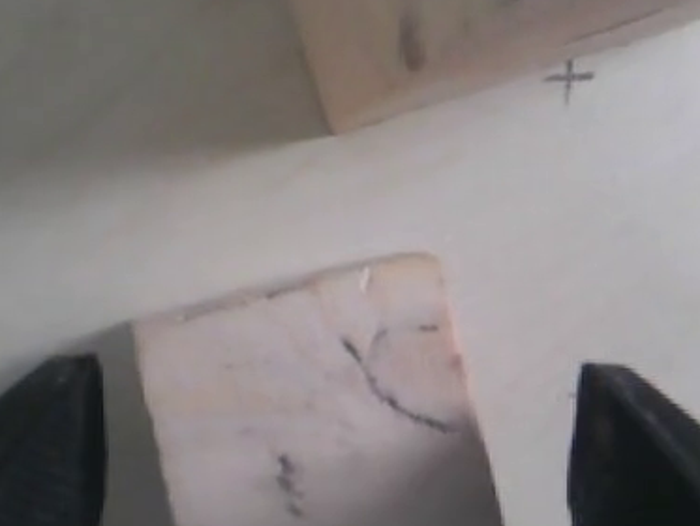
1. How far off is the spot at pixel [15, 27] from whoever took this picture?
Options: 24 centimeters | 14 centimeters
14 centimeters
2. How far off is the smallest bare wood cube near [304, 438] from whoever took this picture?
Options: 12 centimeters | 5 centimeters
12 centimeters
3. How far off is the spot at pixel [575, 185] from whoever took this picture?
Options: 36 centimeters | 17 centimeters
17 centimeters
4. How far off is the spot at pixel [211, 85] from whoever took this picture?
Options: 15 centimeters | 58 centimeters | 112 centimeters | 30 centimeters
15 centimeters
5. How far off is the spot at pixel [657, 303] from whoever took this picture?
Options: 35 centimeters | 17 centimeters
17 centimeters
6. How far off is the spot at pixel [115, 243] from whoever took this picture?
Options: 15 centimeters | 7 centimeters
15 centimeters
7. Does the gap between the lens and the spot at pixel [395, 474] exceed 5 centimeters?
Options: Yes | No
Yes
